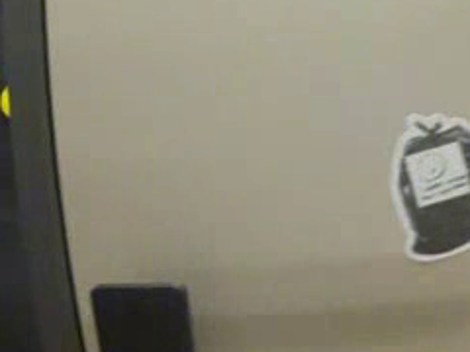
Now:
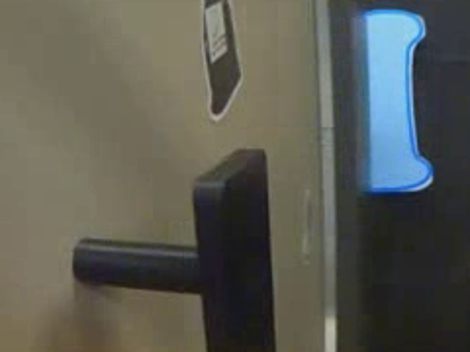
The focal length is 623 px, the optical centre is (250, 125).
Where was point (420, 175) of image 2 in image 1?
hidden
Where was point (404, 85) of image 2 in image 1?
hidden
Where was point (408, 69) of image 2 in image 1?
hidden
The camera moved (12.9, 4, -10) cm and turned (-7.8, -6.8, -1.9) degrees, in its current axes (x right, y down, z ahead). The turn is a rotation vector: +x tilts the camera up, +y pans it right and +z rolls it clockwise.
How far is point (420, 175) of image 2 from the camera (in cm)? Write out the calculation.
In image 1: hidden, so can't triangulate
Estimated depth: about 88.0 cm
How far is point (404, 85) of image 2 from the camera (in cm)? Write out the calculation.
In image 1: hidden, so can't triangulate
Estimated depth: about 86.9 cm
